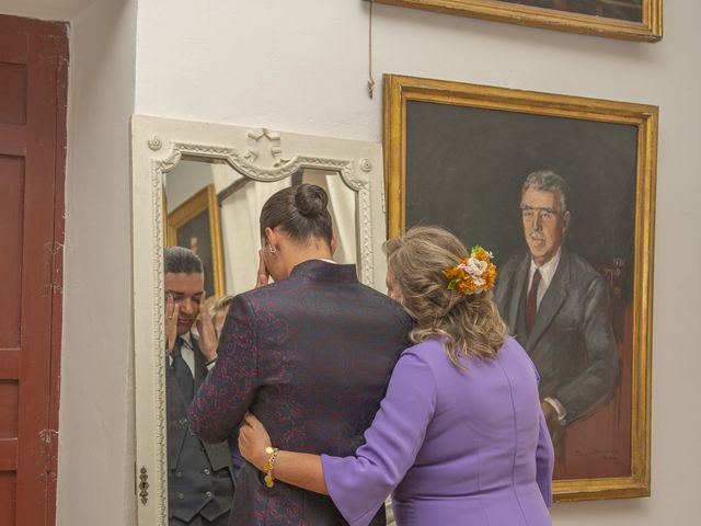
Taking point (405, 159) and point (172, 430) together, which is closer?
point (172, 430)

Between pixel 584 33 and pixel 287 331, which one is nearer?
pixel 287 331

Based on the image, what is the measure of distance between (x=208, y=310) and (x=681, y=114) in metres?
2.65

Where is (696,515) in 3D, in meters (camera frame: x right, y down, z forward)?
(1.68, 1.23, 4.99)

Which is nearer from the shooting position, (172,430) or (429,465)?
(429,465)

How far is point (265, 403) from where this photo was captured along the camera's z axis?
2797mm

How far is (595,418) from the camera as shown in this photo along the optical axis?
472cm

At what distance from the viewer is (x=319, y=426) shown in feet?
9.25

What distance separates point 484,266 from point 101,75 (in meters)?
1.99

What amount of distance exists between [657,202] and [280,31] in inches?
81.1

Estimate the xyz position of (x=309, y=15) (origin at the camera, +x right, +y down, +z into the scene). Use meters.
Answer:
(-0.17, -1.01, 4.19)

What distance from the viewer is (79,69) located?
4.31 m

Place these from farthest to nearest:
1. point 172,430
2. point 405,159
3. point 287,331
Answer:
point 405,159 > point 172,430 > point 287,331

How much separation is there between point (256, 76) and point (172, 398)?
1312 millimetres

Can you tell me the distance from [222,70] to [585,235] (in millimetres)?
1857

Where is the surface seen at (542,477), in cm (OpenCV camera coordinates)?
(61, 68, 328)

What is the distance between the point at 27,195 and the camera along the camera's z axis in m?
4.25

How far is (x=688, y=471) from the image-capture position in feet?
16.3

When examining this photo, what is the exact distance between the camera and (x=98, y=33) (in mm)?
4168

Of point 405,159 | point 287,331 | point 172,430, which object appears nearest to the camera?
point 287,331

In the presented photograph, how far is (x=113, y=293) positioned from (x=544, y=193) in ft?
6.51

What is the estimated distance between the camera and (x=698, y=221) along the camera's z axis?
5047mm

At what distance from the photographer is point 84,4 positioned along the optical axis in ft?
13.8
